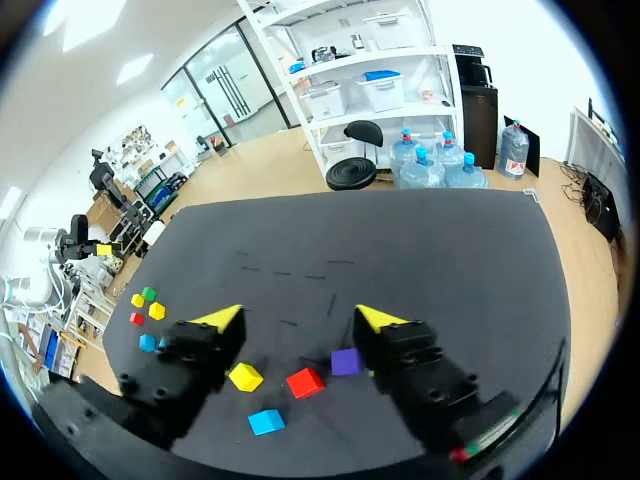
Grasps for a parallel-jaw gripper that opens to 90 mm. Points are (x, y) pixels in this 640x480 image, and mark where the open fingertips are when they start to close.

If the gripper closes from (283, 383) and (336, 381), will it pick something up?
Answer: Yes

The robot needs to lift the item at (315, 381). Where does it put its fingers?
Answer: [[291, 392], [327, 374]]

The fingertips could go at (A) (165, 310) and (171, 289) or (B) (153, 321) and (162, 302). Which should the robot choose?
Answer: B

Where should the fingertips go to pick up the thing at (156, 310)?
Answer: [[152, 325], [166, 299]]

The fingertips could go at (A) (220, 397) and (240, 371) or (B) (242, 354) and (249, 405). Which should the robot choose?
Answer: B

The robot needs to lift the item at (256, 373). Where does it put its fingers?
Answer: [[241, 394], [259, 361]]

